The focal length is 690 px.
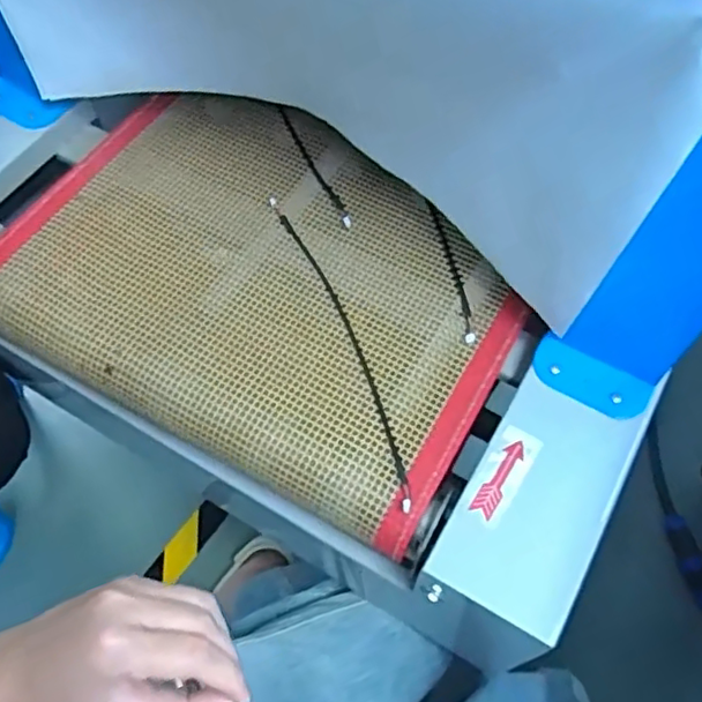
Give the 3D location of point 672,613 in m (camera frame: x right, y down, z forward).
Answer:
(0.505, 0.412, 1.084)

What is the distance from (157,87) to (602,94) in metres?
0.378

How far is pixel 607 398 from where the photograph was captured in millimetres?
466

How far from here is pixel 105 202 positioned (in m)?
0.568

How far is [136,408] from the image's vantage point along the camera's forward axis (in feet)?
1.648

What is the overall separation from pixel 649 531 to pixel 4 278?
3.314ft

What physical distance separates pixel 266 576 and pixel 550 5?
692 mm

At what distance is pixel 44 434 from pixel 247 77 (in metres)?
0.822

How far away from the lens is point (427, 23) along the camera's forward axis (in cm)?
38.7

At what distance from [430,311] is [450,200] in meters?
0.084

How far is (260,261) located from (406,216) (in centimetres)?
12.3

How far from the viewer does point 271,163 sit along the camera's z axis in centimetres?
58.6

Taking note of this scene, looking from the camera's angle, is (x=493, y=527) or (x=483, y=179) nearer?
(x=493, y=527)

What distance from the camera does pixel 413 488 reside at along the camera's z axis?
44.8cm

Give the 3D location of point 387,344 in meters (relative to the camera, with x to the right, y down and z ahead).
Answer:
(0.027, -0.005, 0.508)

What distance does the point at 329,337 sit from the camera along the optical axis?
0.513 metres

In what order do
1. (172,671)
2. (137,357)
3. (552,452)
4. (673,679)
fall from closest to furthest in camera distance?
(172,671) < (552,452) < (137,357) < (673,679)

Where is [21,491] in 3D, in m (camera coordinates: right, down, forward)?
(-0.517, 0.220, 1.083)

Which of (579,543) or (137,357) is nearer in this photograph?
(579,543)

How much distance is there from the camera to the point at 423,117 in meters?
0.473

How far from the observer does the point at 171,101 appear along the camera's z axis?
61.0 centimetres

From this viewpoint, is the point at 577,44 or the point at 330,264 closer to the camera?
the point at 577,44

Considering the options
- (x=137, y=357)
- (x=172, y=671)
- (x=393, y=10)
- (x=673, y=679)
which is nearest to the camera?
(x=172, y=671)
